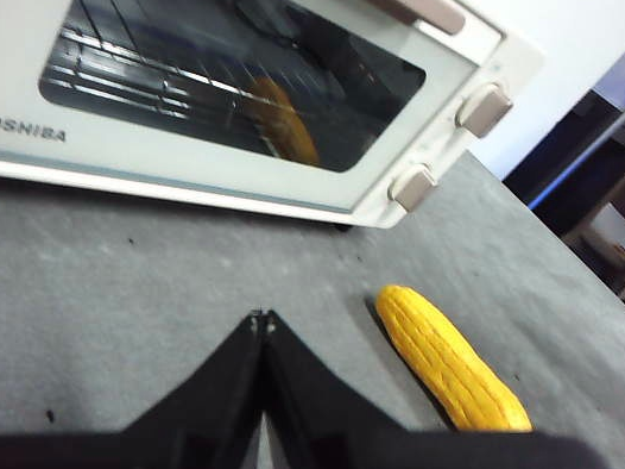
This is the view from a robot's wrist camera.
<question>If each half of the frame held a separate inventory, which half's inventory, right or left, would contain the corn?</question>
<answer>Right.</answer>
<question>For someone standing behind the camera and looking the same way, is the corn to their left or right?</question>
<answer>Right.</answer>
